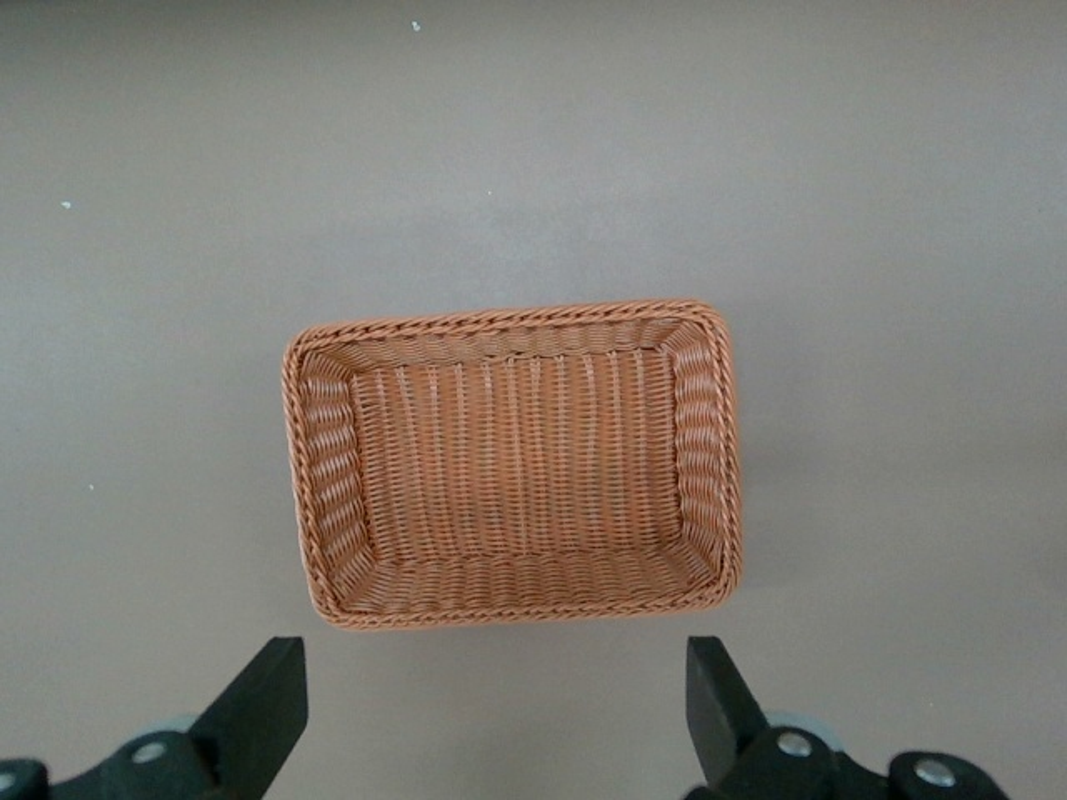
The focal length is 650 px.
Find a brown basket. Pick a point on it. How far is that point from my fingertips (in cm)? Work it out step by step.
Where the fingertips would meet: at (498, 651), depth ≈ 16.4 cm
Brown basket: at (530, 462), depth ≈ 55.3 cm
Forward = object depth − fingertip depth = 55.3 − 16.4 = 38.9 cm
Right of the fingertips ≈ 0.4 cm
Down from the fingertips ≈ -1.5 cm
Total distance = √(forward² + right² + down²) = √(38.9² + 0.4² + (-1.5)²) = 38.9 cm
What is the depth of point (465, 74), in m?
0.526
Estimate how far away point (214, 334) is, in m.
0.552
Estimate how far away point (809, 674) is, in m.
0.572
